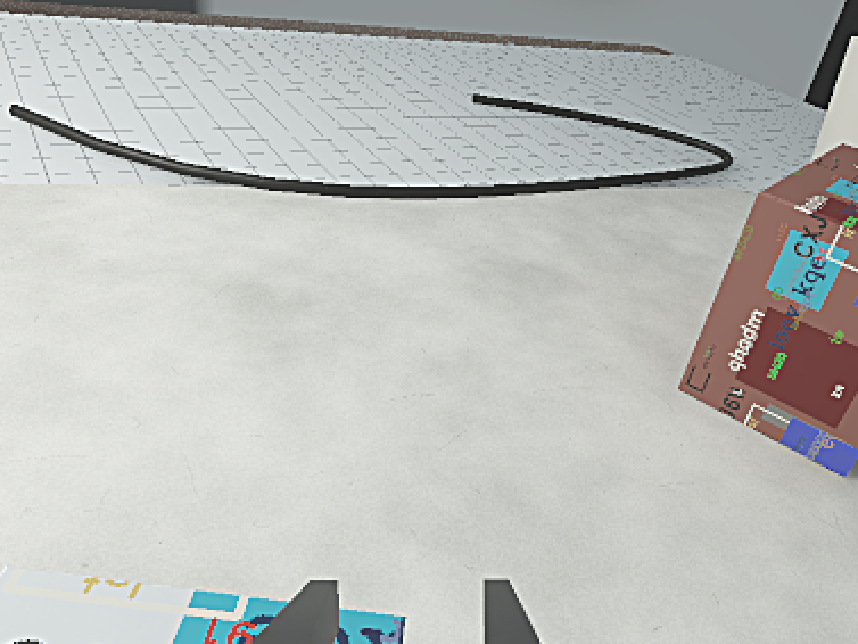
1. What's the along-axis gap between the gripper tips and the box seen at (836, 299)? Tell me briefly.
11.0cm forward.
2. Left or right of the claw is the box seen at (836, 299)? Tell me briefly.
My answer: right.
3. To aim straight at the box seen at (836, 299), how far up or down in the gripper's frame should the gripper travel? Answer in a sentence.
That's 3.5cm up, gripper frame.
